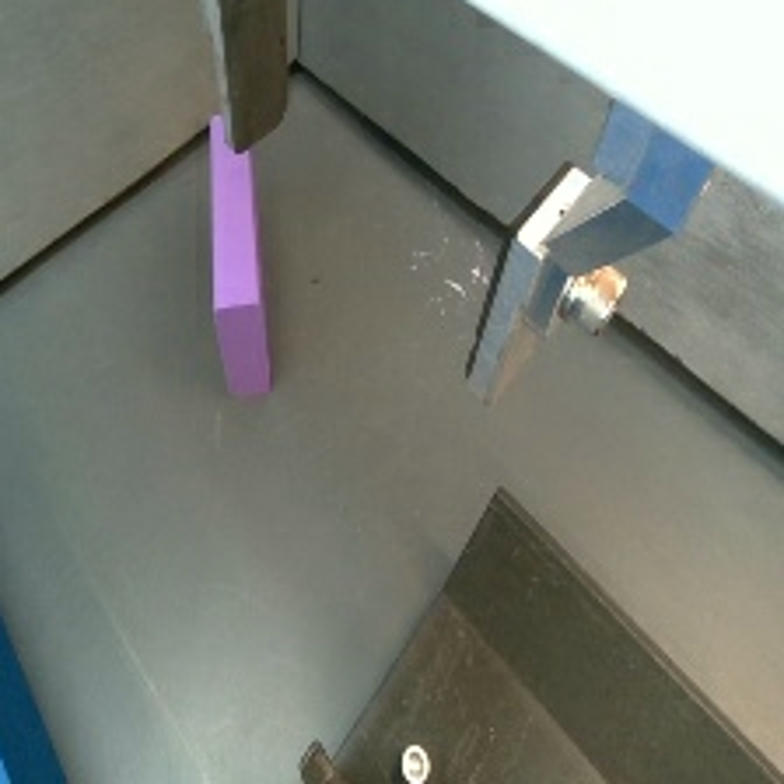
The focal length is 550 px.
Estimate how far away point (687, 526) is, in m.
0.239
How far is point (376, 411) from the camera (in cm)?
26.7
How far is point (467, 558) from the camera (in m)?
0.215
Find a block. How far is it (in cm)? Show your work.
Pixel: (239, 323)
Edge pixels: (216, 257), (258, 253)
Size in pixels = sqrt((258 - 216)^2 + (257 - 253)^2) = 42 px
Real size: about 1.8 cm
Distance = focal length * real size / size in pixels = 550 * 1.8 / 42 = 23.6 cm
